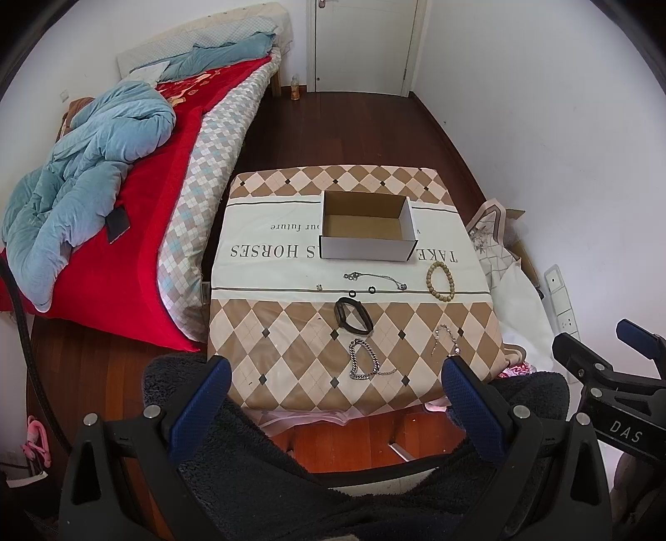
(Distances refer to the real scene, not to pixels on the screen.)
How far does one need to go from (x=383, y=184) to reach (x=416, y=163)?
95.8 centimetres

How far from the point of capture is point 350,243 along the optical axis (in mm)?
457

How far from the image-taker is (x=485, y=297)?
475 mm

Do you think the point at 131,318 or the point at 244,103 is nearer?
the point at 131,318

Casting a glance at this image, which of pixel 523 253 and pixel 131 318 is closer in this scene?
pixel 131 318

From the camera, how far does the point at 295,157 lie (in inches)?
52.10

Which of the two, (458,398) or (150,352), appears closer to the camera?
(458,398)

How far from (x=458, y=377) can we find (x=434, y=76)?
7.072ft

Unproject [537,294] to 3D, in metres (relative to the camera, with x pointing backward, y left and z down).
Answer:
(-0.739, -0.759, 0.045)

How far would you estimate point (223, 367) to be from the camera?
10.4 centimetres

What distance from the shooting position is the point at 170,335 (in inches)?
21.24

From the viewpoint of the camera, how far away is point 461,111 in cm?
117.6

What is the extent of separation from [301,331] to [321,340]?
0.128ft

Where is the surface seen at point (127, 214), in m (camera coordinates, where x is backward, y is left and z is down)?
(-0.476, 0.529, -0.174)

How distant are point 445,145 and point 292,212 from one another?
149.0 cm

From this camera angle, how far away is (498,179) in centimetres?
100.3

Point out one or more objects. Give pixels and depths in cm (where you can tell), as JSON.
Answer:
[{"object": "cloth-covered table", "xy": [291, 346], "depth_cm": 41.9}, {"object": "black band", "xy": [351, 316]}, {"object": "fine bracelet", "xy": [447, 339]}, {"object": "thin chain", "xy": [375, 276]}, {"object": "beaded bracelet", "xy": [441, 281]}, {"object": "heavy silver chain", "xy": [366, 362]}]

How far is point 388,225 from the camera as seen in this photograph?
54.5 centimetres
